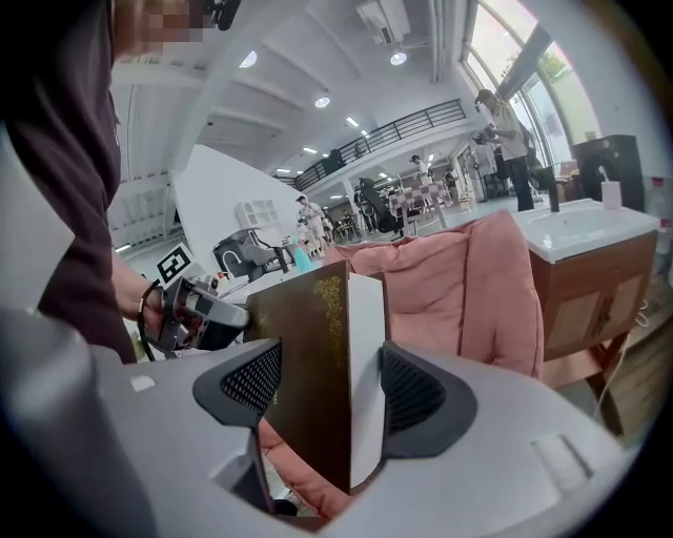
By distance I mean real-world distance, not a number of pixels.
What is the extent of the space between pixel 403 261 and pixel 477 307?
0.734 feet

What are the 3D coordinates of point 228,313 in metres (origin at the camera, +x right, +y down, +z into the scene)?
(-0.132, 0.062, 0.173)

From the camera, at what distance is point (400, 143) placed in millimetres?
4215

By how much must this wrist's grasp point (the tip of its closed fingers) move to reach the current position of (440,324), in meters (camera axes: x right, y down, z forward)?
(0.290, 0.107, 0.259)

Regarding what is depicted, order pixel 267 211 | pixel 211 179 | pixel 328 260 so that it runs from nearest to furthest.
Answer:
1. pixel 328 260
2. pixel 211 179
3. pixel 267 211

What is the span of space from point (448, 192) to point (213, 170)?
13.495 feet

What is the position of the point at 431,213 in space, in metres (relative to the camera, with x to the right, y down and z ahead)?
(1.037, -0.543, 1.499)

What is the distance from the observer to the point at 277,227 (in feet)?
12.346

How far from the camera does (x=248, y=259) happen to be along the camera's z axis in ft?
6.320

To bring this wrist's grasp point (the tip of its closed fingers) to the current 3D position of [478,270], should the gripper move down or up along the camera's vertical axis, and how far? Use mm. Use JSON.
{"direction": "up", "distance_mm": 39}

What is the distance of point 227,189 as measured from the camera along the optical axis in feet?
9.335

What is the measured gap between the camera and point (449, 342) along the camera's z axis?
331 millimetres

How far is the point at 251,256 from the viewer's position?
5.883 feet

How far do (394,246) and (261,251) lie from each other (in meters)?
1.578

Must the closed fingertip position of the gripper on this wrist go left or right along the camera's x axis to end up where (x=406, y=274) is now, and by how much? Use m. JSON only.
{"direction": "right", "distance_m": 0.211}

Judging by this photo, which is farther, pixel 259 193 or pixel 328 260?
pixel 259 193

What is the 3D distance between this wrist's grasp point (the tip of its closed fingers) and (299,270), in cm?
80.1

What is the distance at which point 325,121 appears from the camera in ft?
14.435

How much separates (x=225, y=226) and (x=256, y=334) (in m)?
3.343

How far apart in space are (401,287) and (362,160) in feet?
19.577

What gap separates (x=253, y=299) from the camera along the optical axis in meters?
0.188

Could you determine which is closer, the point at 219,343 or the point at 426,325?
the point at 219,343

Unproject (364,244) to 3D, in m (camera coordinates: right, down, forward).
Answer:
(0.111, -0.076, 0.582)

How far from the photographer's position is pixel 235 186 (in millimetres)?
3018

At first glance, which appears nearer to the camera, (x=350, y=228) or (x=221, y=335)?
(x=221, y=335)

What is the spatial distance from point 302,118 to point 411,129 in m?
3.627

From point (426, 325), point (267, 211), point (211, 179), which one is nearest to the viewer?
point (426, 325)
